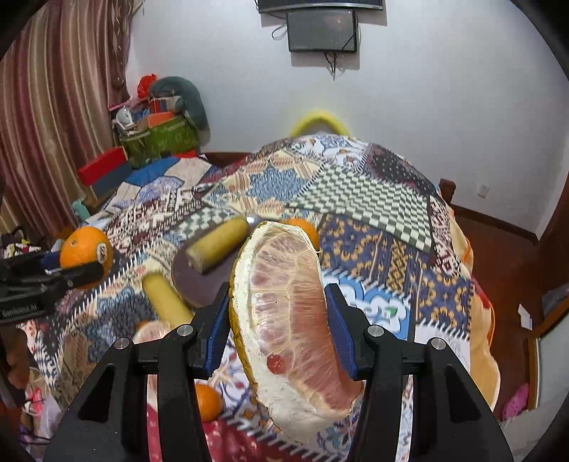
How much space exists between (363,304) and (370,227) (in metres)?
0.143

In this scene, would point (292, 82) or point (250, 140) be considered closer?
point (292, 82)

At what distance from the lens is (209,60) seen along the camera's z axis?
115.7cm

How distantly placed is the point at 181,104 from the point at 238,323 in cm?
172.0

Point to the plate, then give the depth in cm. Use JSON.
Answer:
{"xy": [192, 275], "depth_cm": 26.3}

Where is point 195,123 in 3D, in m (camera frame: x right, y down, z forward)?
(-0.638, -0.862, 1.449)

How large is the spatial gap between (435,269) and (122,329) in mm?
456

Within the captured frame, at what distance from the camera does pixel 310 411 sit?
0.073m

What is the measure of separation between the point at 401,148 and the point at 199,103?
144.7cm

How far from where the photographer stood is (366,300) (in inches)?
8.99

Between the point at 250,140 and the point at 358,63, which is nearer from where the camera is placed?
the point at 358,63

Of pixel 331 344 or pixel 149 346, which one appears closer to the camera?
pixel 149 346

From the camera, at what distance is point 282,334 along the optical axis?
9.1 cm

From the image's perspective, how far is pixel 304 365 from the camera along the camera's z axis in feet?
0.281

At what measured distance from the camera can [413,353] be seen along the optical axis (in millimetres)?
61

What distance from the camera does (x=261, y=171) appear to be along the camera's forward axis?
0.488 meters

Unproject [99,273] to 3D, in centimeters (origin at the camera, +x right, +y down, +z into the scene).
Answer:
(-15.4, 3.2, 14.0)

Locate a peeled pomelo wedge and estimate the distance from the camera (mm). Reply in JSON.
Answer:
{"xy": [288, 320], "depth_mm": 96}

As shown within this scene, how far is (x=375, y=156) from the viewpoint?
0.513 metres
